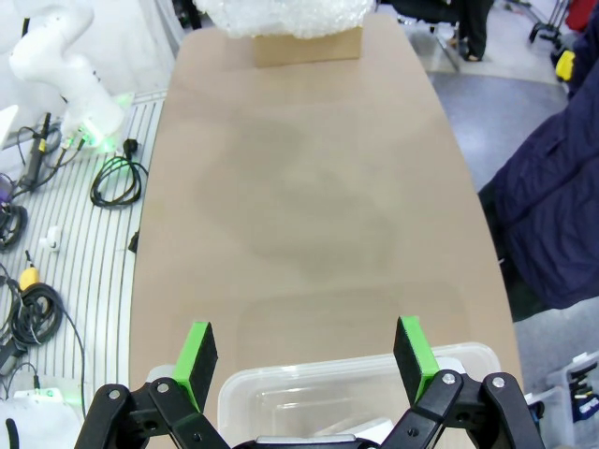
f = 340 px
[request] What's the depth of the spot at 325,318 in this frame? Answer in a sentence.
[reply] In this image, the depth of the spot at 325,318 is roughly 0.474 metres.
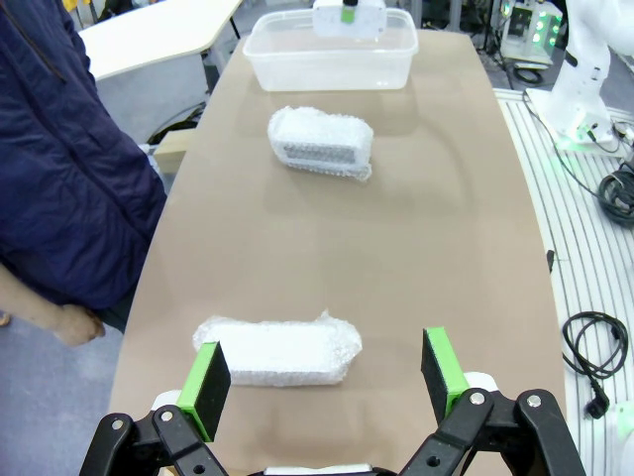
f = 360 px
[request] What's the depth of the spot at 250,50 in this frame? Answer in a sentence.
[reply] In this image, the depth of the spot at 250,50 is roughly 0.611 metres.
